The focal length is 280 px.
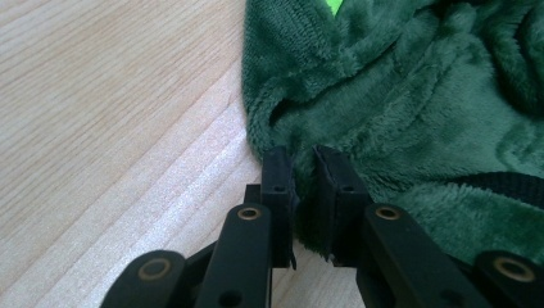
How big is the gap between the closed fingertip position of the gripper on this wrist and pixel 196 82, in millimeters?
56

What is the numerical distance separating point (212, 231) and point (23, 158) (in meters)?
0.074

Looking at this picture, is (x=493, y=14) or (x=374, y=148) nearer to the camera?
(x=374, y=148)

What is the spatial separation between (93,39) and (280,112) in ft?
0.281

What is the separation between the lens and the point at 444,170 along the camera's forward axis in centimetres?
9.5

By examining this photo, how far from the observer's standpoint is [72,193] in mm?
102

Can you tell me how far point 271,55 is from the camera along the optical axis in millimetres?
105

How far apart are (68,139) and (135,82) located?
33 millimetres

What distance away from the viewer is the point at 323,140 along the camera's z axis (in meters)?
0.099

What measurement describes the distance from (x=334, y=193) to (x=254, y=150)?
41 millimetres

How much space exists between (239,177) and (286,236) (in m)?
0.041

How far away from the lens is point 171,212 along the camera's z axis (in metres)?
0.105

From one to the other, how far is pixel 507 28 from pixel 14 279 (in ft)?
0.701

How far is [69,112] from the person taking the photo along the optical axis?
0.108 m

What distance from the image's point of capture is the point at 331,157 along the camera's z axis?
0.090m

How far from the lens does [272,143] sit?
3.86 inches

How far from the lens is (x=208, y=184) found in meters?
0.110

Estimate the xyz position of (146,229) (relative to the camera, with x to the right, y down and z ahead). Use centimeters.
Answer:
(-4.7, 2.8, 10.3)

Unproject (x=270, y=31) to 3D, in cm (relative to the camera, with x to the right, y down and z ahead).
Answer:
(-0.1, -4.5, 10.3)

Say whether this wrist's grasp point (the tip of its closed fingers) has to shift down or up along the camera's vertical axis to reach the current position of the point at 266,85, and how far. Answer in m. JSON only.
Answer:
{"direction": "up", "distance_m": 0.033}

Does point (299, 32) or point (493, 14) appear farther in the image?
point (493, 14)

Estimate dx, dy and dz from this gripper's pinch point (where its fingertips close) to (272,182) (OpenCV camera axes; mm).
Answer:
(-9, 1, -34)

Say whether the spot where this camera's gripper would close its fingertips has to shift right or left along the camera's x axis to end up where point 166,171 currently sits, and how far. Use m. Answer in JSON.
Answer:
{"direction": "left", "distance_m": 0.051}

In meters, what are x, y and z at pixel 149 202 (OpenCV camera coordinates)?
(-0.046, 0.018, 0.105)

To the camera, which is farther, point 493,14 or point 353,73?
point 493,14
